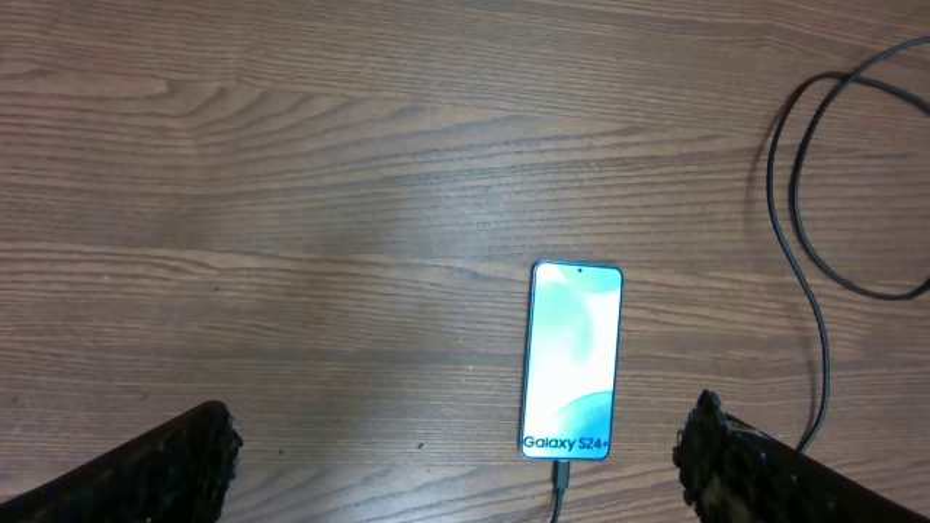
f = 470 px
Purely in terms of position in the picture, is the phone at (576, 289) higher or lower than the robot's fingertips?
The phone at (576, 289) is higher in the picture.
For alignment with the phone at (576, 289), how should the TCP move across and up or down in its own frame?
You'd move 8.8 cm right and 11.4 cm down.
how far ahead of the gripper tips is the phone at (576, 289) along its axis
I'd say 25.9 cm.
